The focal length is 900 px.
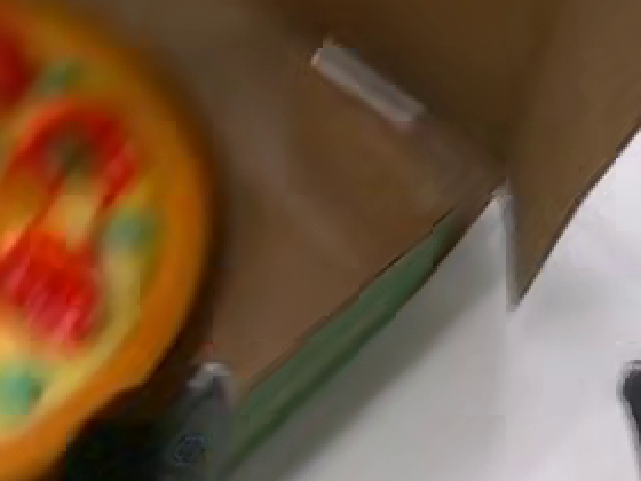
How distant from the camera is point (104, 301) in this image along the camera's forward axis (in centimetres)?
20.3

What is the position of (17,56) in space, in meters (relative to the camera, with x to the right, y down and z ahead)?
(-0.082, -0.049, 0.250)

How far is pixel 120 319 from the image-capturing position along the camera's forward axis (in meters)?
0.199

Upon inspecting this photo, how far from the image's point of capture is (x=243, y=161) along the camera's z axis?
251mm

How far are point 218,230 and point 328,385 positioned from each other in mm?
51

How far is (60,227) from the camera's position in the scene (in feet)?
0.710

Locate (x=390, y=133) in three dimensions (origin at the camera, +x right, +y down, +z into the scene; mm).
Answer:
(19, -28, 238)

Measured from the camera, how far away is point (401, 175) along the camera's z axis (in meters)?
0.233

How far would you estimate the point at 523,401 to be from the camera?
21.8cm

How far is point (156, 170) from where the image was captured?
8.94 inches

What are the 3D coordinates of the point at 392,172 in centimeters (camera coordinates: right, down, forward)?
(1.9, -1.7, 23.5)

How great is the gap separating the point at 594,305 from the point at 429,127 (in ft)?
0.218

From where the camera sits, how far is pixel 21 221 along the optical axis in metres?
0.217

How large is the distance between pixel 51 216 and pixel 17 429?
57 millimetres

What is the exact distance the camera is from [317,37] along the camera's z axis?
254 millimetres

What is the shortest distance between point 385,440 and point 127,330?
0.213ft

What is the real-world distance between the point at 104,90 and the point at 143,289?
0.217 feet
